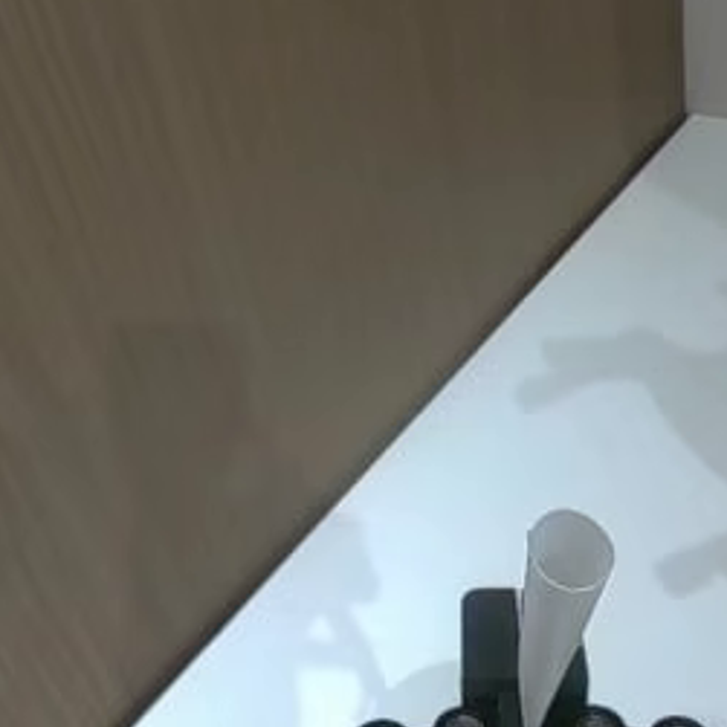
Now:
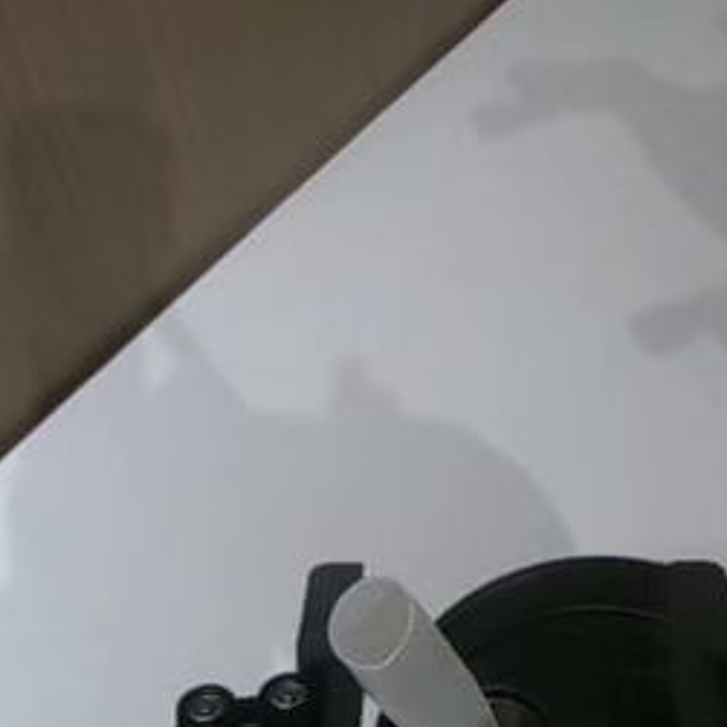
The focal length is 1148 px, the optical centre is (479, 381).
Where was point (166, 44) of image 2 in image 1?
[263, 377]
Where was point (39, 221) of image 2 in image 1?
[170, 526]
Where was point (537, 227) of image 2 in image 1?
[573, 487]
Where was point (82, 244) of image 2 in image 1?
[203, 539]
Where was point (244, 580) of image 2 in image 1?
out of view
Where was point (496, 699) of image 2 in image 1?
out of view
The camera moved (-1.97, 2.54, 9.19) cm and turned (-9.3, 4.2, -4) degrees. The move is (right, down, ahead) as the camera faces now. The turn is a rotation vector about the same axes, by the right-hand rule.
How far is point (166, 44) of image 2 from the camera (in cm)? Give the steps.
Same point in image 1: (263, 377)
Lens distortion: small
Corrected for the turn = (263, 377) rotated by (9.3, -4.2, 4) degrees = (178, 169)
Parallax in y = 169 − 44 = 125 px
Pixels from centre = 169 − 381 = -212 px
Depth = (focal length × move down − pixels from centre × move ahead) ÷ parallax = (1148 × 2.54 − (-212) × 9.19) ÷ 125 = (2915.92 − (-1948.28)) ÷ 125 = 4864.2 ÷ 125 = 38.9 cm
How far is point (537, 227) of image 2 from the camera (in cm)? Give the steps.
Same point in image 1: (573, 487)
Lens distortion: small
Corrected for the turn = (573, 487) rotated by (9.3, -4.2, 4) degrees = (487, 304)
Parallax in y = 304 − 227 = 77 px
Pixels from centre = 304 − 381 = -77 px
Depth = (focal length × move down − pixels from centre × move ahead) ÷ parallax = (1148 × 2.54 − (-77) × 9.19) ÷ 77 = (2915.92 − (-707.63)) ÷ 77 = 3623.55 ÷ 77 = 47.1 cm
